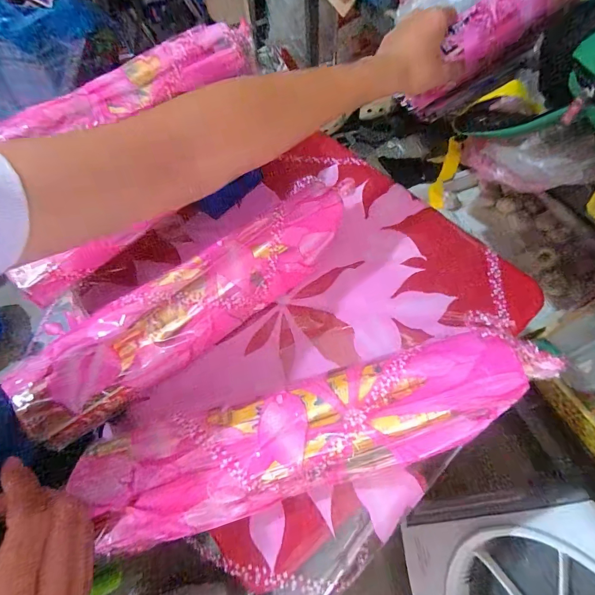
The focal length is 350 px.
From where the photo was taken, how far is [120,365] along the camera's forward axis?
1.076ft

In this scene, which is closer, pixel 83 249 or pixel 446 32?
pixel 83 249

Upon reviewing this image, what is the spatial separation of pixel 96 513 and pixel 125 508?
0.02 m

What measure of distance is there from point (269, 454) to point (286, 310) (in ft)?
0.56

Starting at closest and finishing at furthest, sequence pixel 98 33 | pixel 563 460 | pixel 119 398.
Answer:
pixel 119 398, pixel 563 460, pixel 98 33

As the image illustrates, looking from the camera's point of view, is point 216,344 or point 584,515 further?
point 584,515

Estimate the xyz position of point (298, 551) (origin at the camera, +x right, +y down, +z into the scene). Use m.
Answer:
(0.001, 0.211, 0.297)

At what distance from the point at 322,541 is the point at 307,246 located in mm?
278

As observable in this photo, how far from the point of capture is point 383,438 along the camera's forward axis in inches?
11.03

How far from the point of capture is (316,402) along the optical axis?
0.29 metres

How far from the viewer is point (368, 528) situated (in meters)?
0.31

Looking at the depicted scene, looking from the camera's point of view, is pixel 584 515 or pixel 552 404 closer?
pixel 584 515

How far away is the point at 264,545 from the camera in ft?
0.99

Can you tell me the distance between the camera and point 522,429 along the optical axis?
2.242 feet

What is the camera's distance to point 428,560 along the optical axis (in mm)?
618

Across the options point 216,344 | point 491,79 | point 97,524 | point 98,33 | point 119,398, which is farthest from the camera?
point 98,33

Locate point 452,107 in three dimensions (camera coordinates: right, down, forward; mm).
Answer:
(214, -263, 464)

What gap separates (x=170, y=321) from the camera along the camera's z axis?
1.121 feet

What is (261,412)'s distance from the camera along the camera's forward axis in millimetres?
292

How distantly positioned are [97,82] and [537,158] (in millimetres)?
541

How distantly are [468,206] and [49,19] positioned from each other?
103.9 centimetres

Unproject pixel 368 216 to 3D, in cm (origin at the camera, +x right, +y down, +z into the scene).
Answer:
(9.8, -11.3, 47.2)
